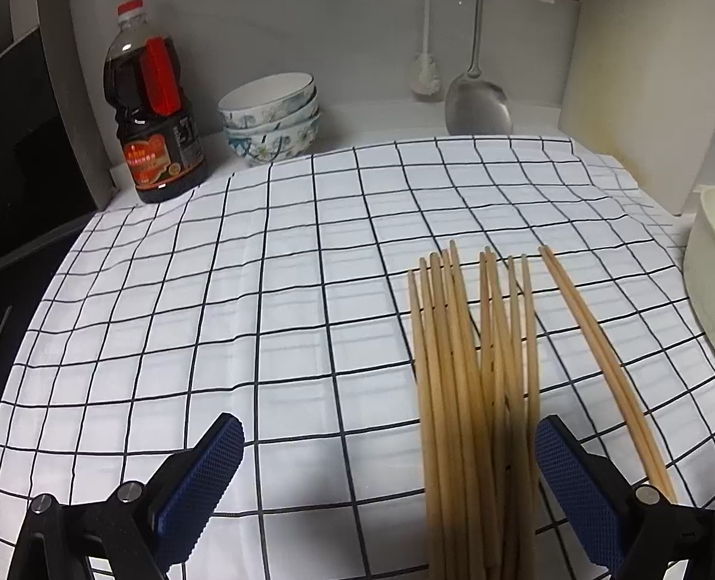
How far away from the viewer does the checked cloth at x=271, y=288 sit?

11 inches

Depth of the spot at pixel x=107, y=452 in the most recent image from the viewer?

7 inches

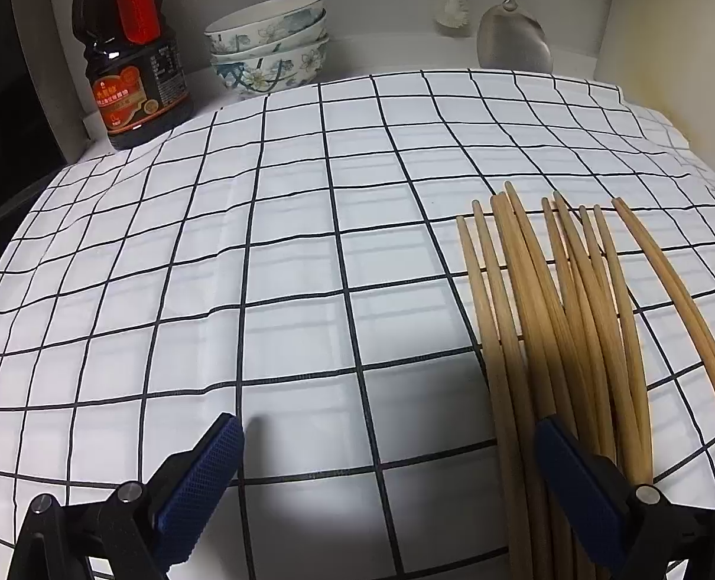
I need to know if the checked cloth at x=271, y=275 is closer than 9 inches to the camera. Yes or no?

yes

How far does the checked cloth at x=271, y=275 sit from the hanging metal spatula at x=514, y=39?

14 inches

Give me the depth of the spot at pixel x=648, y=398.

5 inches

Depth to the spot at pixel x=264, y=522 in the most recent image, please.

4 inches

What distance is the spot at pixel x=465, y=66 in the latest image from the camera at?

15 inches

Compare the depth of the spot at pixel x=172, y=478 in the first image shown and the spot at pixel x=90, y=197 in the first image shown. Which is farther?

the spot at pixel x=90, y=197 in the first image shown

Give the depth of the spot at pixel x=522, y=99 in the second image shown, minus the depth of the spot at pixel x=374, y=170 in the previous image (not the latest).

-3 inches

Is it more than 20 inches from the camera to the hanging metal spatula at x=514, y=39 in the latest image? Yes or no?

no

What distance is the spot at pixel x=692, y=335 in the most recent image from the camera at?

5 inches

